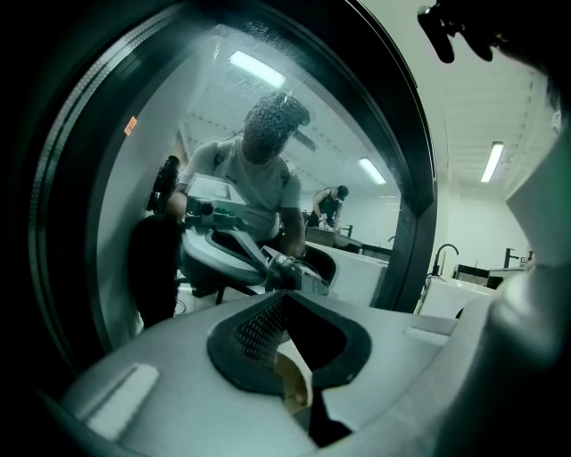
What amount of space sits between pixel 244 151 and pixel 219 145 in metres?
0.092

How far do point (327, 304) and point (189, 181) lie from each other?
477 millimetres

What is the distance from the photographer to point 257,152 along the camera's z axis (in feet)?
1.478

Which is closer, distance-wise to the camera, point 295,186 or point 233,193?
point 233,193

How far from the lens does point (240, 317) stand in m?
0.065

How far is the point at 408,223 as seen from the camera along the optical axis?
49.9 centimetres

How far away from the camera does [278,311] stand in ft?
0.301

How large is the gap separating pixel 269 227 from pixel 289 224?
88 millimetres

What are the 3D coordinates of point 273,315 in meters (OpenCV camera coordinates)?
(-0.008, 0.062, 0.086)

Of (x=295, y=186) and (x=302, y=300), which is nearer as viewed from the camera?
(x=302, y=300)

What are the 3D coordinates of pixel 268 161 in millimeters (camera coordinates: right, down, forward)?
(-69, -269, 510)

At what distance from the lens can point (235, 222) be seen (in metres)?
0.201

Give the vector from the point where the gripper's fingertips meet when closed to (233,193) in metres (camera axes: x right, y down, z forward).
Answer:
(-0.100, -0.115, 0.117)

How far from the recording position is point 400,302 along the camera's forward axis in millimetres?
458

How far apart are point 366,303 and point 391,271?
20.3 centimetres

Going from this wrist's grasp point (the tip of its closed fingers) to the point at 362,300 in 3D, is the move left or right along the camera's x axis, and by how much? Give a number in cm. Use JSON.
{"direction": "right", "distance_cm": 39.2}

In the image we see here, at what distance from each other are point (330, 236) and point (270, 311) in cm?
163.2

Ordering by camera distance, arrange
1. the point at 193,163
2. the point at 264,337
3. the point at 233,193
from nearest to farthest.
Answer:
the point at 264,337, the point at 233,193, the point at 193,163

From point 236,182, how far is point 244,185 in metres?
0.030

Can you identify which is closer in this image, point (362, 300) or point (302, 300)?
point (302, 300)

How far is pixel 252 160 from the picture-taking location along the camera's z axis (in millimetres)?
481

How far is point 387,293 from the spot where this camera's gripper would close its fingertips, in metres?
0.670

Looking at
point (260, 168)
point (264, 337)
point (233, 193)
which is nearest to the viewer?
point (264, 337)

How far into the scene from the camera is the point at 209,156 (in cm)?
40.4

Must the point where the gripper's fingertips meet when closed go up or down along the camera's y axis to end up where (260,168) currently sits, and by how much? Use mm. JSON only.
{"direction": "up", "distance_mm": 294}

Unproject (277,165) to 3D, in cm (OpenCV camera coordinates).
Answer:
(-3.5, -26.8, 55.1)

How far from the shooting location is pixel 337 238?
1.626 meters
